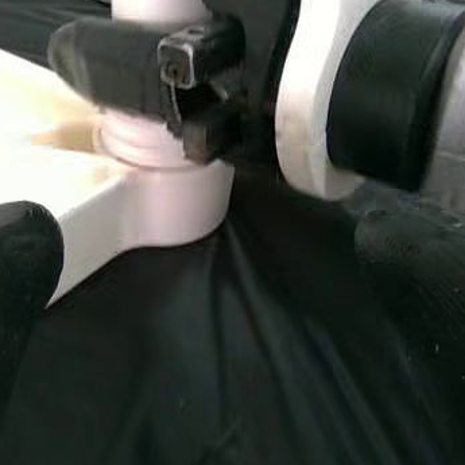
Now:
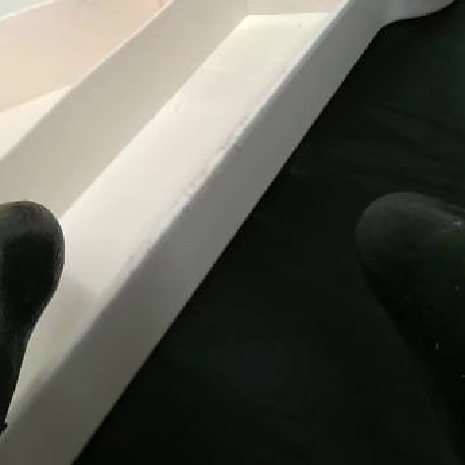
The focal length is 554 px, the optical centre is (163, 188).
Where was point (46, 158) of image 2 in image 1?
out of view
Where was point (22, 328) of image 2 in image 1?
on the gripper
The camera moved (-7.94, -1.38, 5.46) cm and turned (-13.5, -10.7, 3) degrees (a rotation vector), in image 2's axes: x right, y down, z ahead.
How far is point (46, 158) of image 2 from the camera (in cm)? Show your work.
Match in image 1: out of view, so can't triangulate
Depth by eye ≈ 14.1 cm
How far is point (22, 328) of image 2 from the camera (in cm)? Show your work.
Match in image 1: it moves with the camera, so can't triangulate
Depth by eye ≈ 8.3 cm
